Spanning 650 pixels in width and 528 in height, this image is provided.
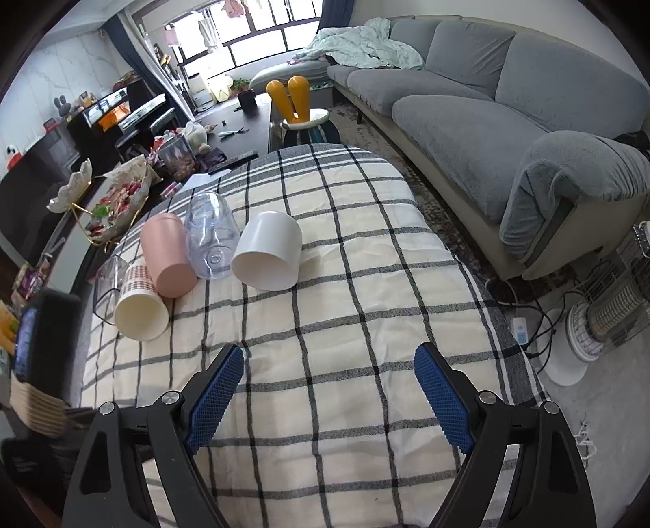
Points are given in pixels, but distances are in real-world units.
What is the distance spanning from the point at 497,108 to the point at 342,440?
121.1 centimetres

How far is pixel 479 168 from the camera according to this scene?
485mm

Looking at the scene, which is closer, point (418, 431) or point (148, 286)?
point (418, 431)

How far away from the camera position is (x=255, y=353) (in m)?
0.230

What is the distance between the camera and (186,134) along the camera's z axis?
2.439 ft

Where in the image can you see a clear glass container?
(106, 284)

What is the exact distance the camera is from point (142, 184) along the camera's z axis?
0.506m

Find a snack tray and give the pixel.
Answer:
(118,199)

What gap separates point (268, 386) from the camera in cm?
20.9

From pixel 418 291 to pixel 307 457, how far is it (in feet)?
0.605

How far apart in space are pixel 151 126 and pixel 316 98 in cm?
167.3

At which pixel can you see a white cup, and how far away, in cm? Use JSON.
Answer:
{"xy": [268, 254], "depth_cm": 21.4}

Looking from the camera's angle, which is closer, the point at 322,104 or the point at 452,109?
the point at 452,109

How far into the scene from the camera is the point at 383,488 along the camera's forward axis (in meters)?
0.144

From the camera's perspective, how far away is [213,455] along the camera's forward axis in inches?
6.88

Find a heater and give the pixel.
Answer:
(601, 321)

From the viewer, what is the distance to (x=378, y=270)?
0.256m

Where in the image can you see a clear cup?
(211, 240)

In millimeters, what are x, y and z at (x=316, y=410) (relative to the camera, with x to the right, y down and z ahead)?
(-11, 110, 191)

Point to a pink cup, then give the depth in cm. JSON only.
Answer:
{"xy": [169, 254], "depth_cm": 25.3}

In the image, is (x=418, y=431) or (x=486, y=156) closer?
(x=418, y=431)

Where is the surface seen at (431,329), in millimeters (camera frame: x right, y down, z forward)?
(94, 45, 212)

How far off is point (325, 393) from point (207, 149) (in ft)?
2.892
